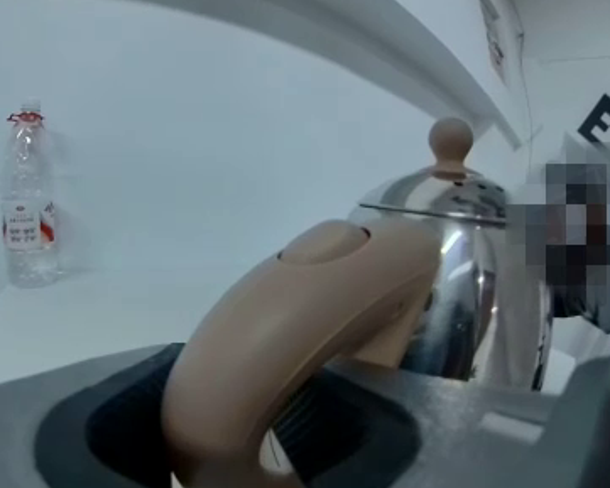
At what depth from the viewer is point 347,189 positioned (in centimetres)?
73.6

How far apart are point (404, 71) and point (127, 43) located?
2.859 ft

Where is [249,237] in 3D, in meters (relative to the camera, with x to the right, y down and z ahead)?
(-0.127, -0.015, 0.577)

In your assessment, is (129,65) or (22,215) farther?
(129,65)

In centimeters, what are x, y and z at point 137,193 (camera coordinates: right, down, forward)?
(-31.0, -9.5, 40.2)

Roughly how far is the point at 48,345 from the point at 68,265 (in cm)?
23.3

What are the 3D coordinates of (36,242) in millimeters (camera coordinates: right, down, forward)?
(-403, 5, 252)

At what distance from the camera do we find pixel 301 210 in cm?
65.1

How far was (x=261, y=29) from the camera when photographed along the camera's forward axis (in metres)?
0.469

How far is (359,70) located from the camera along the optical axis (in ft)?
2.207

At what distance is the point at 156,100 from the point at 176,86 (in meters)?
0.050

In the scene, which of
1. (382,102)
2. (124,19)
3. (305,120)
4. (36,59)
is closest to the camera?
(36,59)

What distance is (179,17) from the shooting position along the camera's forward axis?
1.172 ft

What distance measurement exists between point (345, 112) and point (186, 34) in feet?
1.482

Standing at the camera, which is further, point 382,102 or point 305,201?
point 382,102

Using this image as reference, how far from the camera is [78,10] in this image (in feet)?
0.766

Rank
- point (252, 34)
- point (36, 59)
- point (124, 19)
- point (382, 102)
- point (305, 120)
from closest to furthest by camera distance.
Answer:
point (36, 59) → point (124, 19) → point (252, 34) → point (305, 120) → point (382, 102)

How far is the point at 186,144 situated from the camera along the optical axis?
43.8 centimetres

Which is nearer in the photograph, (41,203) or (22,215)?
(22,215)

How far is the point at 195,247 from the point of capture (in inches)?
19.73

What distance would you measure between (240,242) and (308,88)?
416mm

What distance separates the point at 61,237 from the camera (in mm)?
329

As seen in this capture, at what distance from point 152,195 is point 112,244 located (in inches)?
5.00
